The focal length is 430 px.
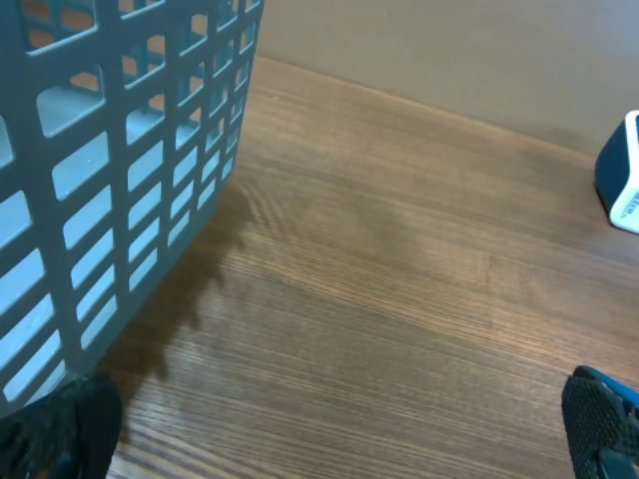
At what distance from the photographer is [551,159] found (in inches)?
20.78

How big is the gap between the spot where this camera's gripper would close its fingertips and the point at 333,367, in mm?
174

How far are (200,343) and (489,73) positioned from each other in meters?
0.483

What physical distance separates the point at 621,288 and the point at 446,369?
21.0 centimetres

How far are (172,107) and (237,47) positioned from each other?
0.246 feet

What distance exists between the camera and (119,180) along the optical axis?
6.64 inches

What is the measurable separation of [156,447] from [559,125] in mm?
580

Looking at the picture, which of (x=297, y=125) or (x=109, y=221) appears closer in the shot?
(x=109, y=221)

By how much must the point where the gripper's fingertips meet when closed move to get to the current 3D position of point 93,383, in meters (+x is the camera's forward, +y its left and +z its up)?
(-0.009, 0.048, 0.006)

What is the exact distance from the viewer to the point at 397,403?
0.251 metres

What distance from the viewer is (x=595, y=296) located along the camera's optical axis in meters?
0.351

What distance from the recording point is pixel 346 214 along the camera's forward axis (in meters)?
0.374

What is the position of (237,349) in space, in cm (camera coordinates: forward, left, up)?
(26.2, 4.9, -6.6)

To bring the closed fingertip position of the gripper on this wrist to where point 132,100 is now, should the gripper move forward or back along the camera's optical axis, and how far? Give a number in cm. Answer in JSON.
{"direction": "forward", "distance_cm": 6.2}

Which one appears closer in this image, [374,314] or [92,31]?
[92,31]

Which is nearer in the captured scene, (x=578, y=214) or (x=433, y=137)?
(x=578, y=214)

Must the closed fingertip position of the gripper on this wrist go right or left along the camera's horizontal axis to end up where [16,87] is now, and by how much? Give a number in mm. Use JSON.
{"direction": "left", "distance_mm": 77}

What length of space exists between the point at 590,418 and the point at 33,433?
0.099 meters

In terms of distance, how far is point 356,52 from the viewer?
0.565 metres

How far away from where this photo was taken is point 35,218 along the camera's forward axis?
13.2 cm

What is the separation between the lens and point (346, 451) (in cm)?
22.7

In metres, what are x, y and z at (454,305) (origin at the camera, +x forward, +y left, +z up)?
(0.316, -0.101, -0.049)

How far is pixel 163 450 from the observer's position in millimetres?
215

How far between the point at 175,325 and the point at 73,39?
18.2cm

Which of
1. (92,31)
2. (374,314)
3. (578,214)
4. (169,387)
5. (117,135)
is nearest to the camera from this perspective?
(92,31)

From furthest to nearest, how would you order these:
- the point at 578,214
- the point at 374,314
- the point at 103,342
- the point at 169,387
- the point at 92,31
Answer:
1. the point at 578,214
2. the point at 374,314
3. the point at 169,387
4. the point at 103,342
5. the point at 92,31

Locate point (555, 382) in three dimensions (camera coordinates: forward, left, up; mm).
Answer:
(281, -160, -97)
